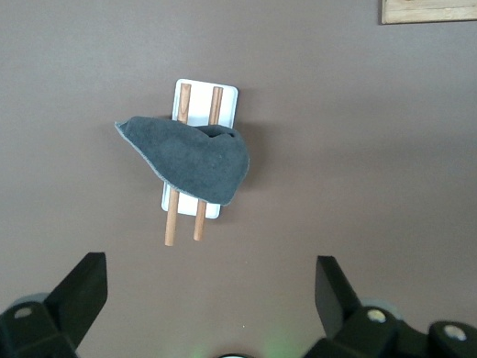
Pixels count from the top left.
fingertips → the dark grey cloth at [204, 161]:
30 centimeters
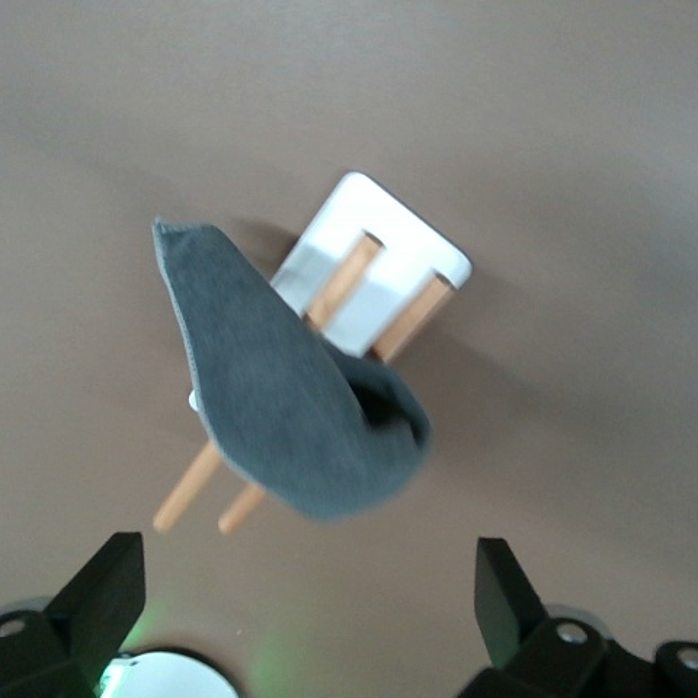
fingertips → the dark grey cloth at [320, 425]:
9 centimeters
